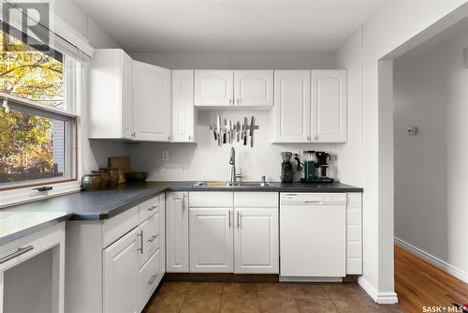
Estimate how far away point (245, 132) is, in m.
3.10
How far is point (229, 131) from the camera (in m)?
3.10
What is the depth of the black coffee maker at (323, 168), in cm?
303.3
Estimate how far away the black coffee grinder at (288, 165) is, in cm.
298.2
